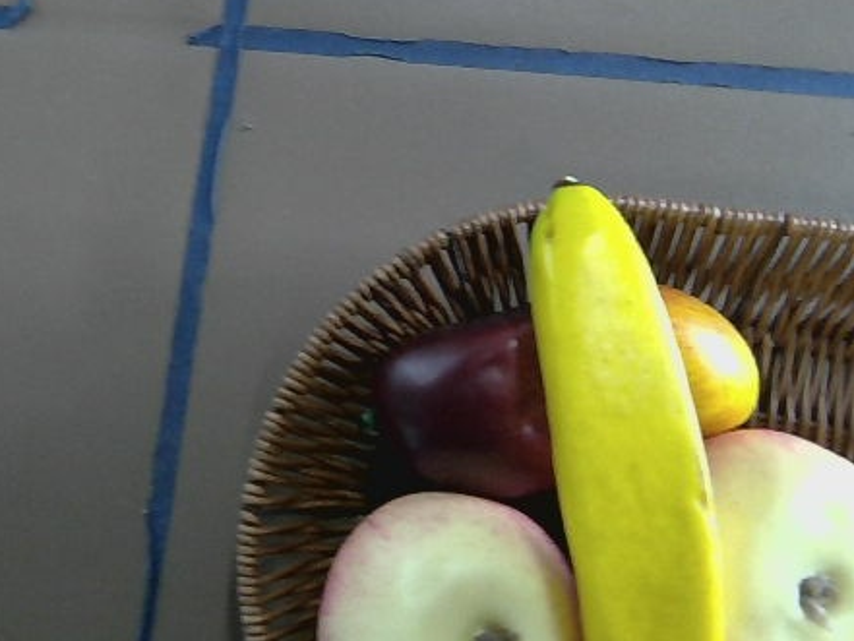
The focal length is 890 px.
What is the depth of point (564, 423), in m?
0.242
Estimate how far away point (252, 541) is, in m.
0.294
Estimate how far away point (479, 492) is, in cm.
28.5
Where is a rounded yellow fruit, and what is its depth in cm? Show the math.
Position in the image: (721, 368)
Edge pixels: (700, 298), (737, 426)
Apparent size = √((737 − 700)² + (426 − 298)²) = 133 px
Real size ≈ 4.2 cm
Distance = focal length × real size / apparent size = 890 × 4.2 / 133 = 28.1 cm
